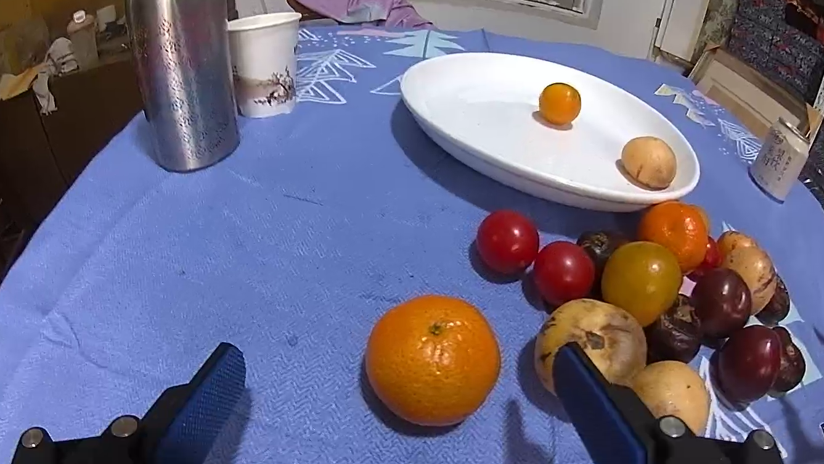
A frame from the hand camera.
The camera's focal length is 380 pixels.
Question: If I stand where the camera is, which way do I move my hand to go from the round tan fruit at (x=607, y=332) to the orange at (x=432, y=352), right or left?
Answer: left

Question: If the orange at (x=432, y=352) were pushed straight toward the round tan fruit at (x=607, y=332), which way would it move from the camera's view, right or left?
Answer: right

